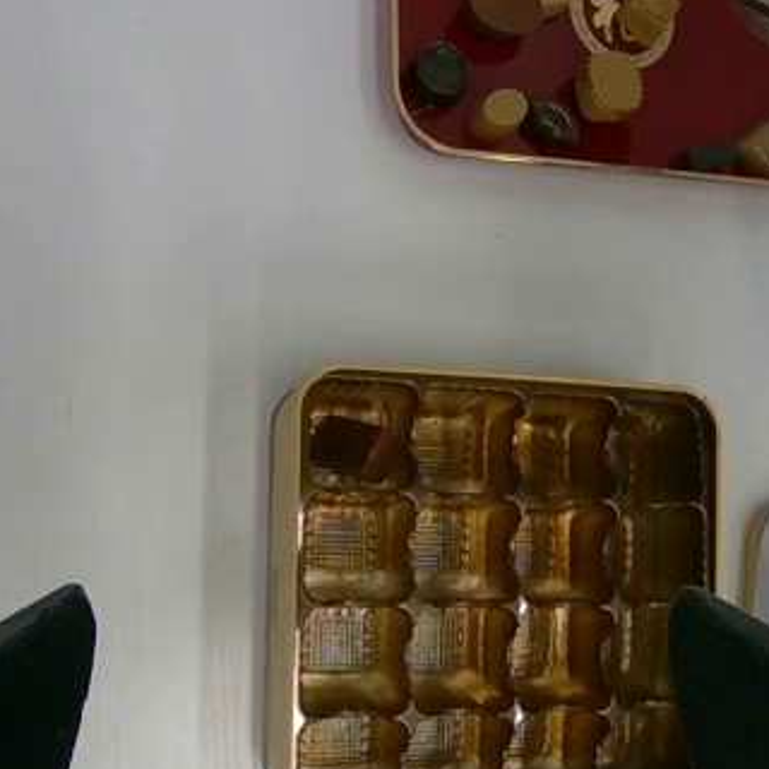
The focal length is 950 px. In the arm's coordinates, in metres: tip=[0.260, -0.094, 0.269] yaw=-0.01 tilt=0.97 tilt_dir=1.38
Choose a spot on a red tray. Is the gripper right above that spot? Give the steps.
Red tray: pixel (717, 82)
Where the gripper would land: (227, 584)
Offset right in the picture ≈ 0.233 m
Offset up in the picture ≈ 0.243 m
Picture right, in the arm's axes = (cos(yaw), sin(yaw)) = (cos(-0.01), sin(-0.01)) = (1.000, -0.010)
Picture up, in the arm's axes = (-sin(yaw), cos(yaw)) = (0.010, 1.000)
Move = offset right × picture right + offset up × picture up = 0.233 × (1.000, -0.010) + 0.243 × (0.010, 1.000) = (0.235, 0.241) m
New position = tip + move = (0.260, -0.094) + (0.235, 0.241) = (0.495, 0.147) m
Distance to move = √(0.235² + 0.241²) = 0.337 m
Lined up (within 0.02 m)? 0.337 ≥ 0.02, so no
